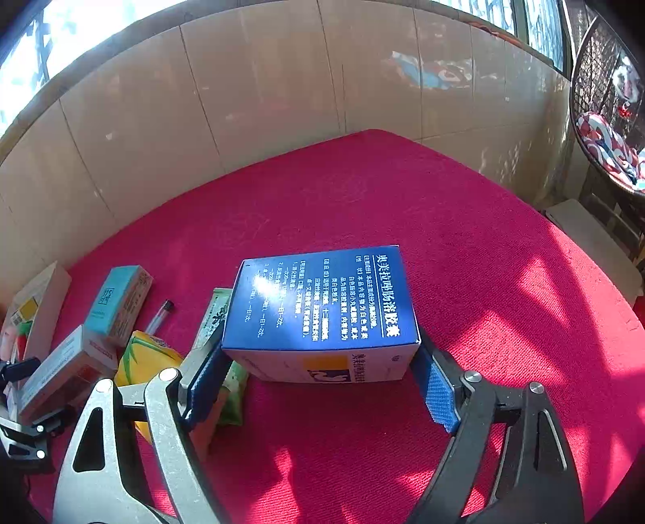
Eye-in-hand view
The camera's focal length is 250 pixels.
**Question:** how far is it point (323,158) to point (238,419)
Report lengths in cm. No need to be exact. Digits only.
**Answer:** 30

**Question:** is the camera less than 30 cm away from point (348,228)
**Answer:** yes

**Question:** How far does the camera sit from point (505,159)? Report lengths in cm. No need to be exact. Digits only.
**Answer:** 64

